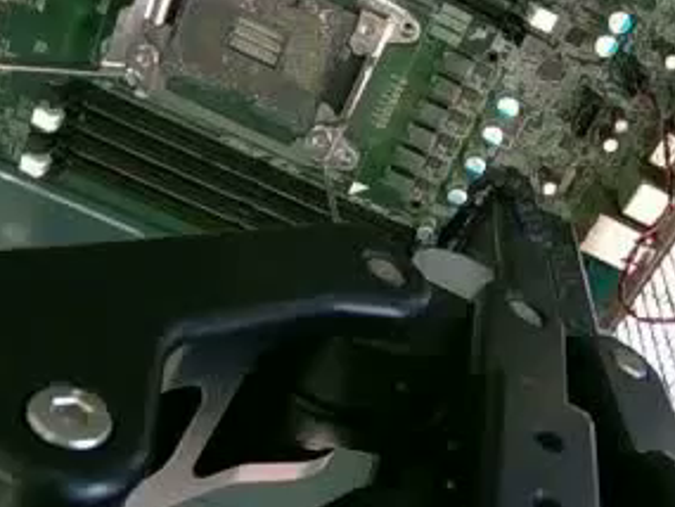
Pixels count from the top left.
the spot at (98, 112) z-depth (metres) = 0.373
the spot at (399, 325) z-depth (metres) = 0.111
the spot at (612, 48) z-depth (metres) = 0.327
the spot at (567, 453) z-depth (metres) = 0.092
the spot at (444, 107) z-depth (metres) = 0.349
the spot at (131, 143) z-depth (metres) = 0.379
